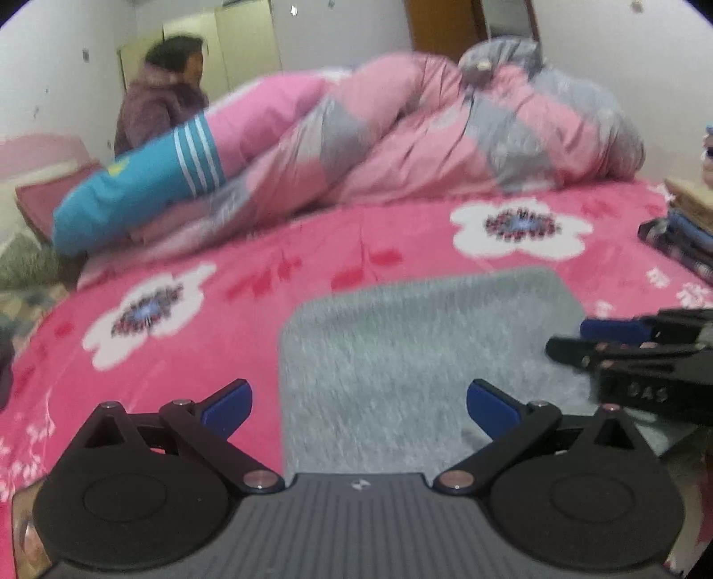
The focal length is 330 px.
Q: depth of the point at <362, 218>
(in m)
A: 0.584 m
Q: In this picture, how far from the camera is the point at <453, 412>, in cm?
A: 16.6 cm
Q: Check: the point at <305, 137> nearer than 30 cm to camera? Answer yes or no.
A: No
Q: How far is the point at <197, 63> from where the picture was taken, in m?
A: 0.813 m
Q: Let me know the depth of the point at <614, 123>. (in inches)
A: 20.9 in
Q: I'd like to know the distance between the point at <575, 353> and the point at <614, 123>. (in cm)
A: 77.2 cm
